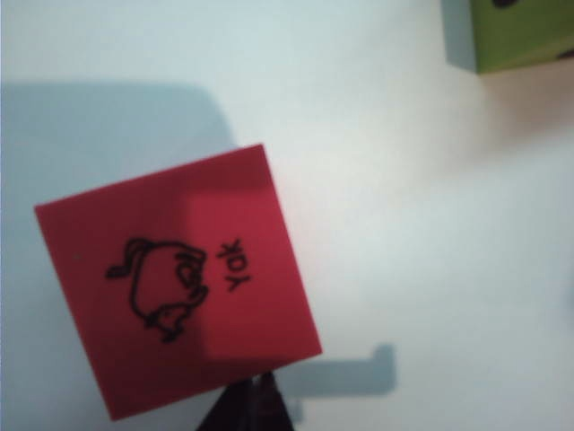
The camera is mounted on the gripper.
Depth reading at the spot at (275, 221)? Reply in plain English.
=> The spot at (275, 221) lies at roughly 88 millimetres from the camera.
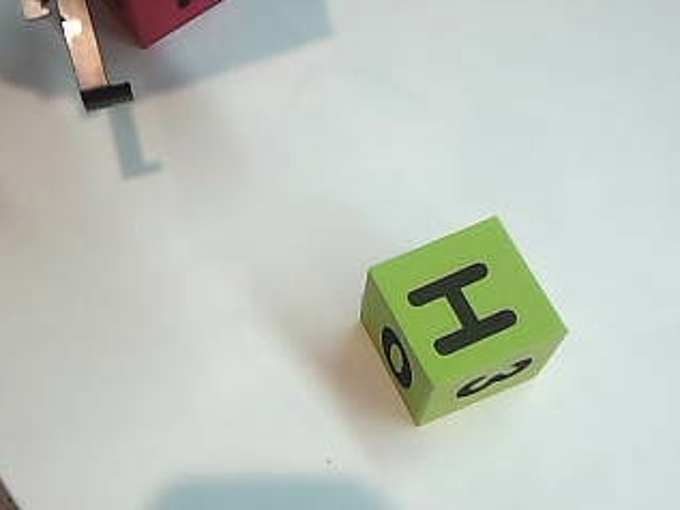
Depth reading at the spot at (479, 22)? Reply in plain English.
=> The spot at (479, 22) lies at roughly 461 millimetres from the camera.
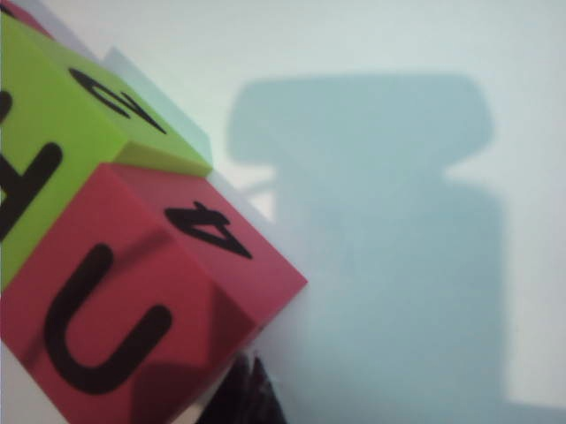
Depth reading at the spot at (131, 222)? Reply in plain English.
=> The spot at (131, 222) lies at roughly 89 millimetres from the camera.
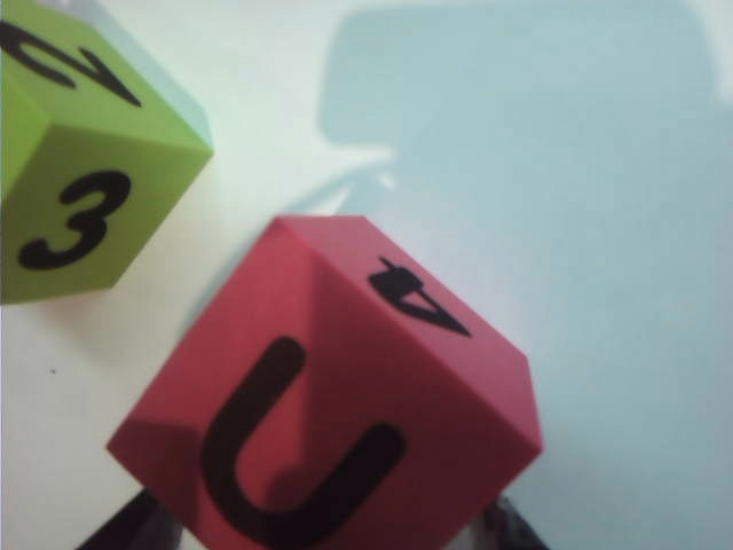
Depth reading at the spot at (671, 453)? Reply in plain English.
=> The spot at (671, 453) lies at roughly 113 millimetres from the camera.
